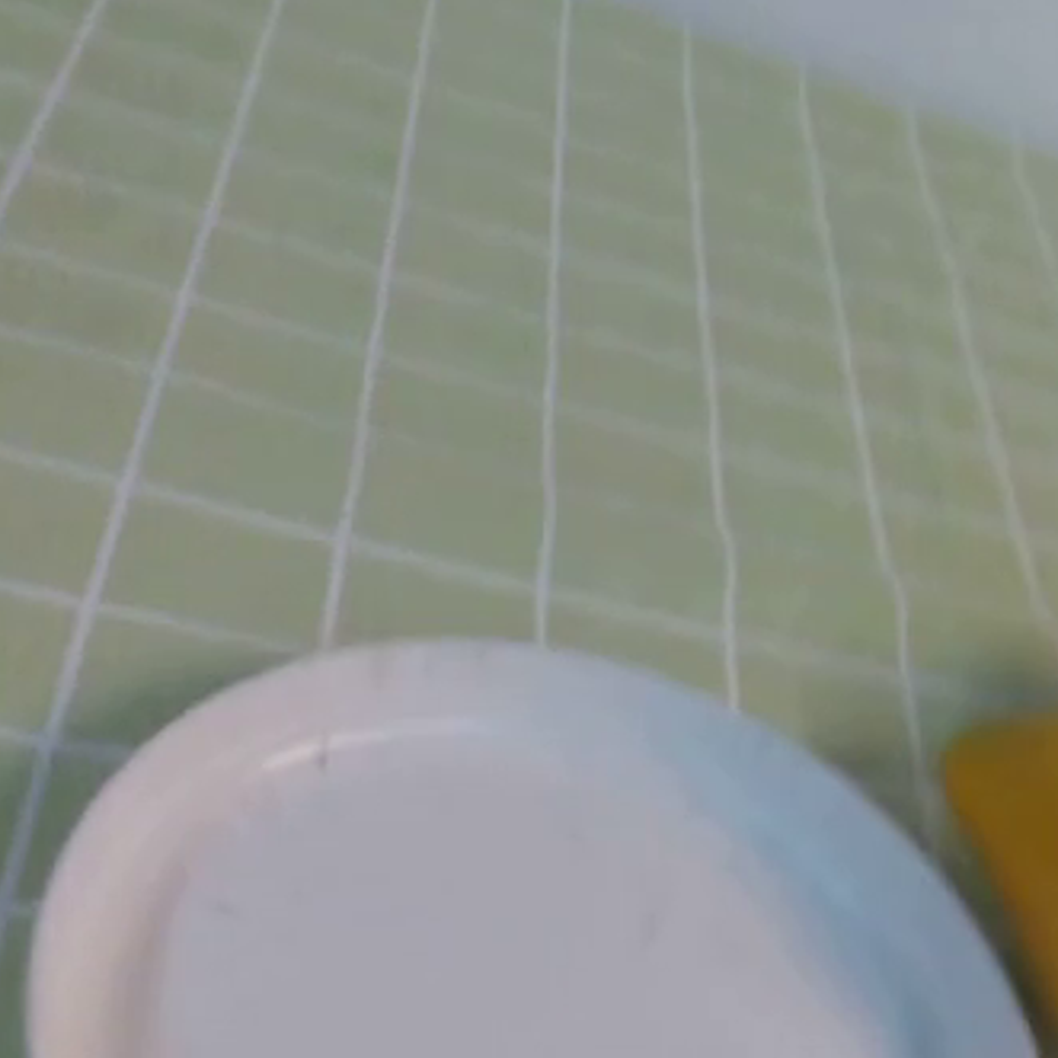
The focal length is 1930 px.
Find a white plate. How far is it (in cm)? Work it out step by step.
Pixel: (455, 957)
Edges: (33, 958), (992, 958)
Size in pixels = 992 - 33 = 959 px
Actual size ≈ 18.6 cm
Depth = focal length * actual size / size in pixels = 1930 * 18.6 / 959 = 37.4 cm
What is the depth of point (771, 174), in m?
0.688
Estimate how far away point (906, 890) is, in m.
0.415
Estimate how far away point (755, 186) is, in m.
0.677
